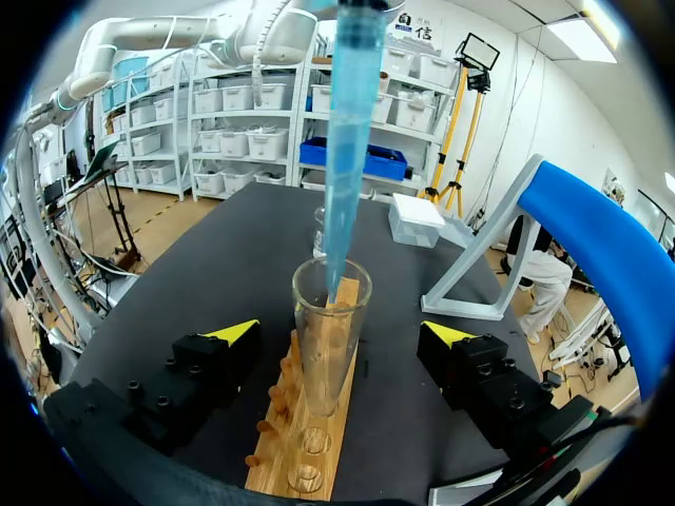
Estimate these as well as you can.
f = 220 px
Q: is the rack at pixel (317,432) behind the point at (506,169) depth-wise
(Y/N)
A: N
